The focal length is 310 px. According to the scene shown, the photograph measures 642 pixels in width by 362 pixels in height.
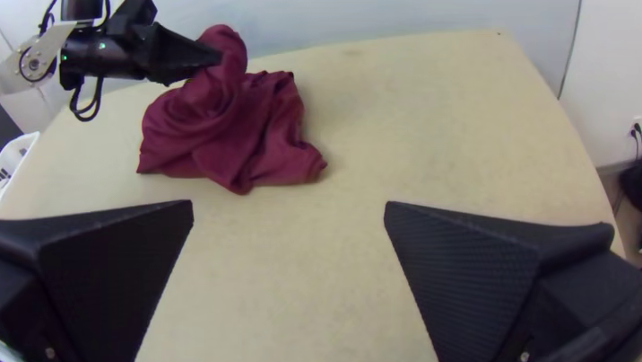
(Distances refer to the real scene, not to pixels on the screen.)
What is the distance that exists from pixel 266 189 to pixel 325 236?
98 mm

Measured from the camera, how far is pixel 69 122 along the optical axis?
2.051 feet

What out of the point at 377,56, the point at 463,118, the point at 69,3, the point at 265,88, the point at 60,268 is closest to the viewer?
the point at 60,268

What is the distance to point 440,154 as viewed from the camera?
0.342m

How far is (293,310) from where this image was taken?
0.276 meters

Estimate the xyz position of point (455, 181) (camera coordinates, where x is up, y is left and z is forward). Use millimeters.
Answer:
(-5, -149, 318)

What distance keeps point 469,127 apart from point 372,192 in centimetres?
15.3

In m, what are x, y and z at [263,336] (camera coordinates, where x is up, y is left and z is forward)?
(-0.150, 0.050, 0.264)

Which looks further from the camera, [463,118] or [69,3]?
[463,118]

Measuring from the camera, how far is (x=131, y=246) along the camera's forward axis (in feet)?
0.215

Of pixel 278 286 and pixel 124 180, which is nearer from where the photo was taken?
pixel 278 286

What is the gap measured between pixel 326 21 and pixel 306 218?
48.0 centimetres

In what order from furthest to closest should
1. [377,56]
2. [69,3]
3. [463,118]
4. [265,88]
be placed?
1. [377,56]
2. [265,88]
3. [463,118]
4. [69,3]

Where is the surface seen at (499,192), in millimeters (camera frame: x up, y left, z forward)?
(-20, -194, 295)

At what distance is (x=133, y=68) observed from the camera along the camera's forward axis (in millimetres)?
277

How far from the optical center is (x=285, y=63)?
1.729 ft

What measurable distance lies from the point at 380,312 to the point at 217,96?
28.9 cm

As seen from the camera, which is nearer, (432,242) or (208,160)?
(432,242)

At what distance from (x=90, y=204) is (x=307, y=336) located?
0.415 meters

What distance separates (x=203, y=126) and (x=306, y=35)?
1.304ft

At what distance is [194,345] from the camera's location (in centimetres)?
26.5

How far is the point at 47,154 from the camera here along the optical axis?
0.555 m

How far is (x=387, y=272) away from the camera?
28.0 cm
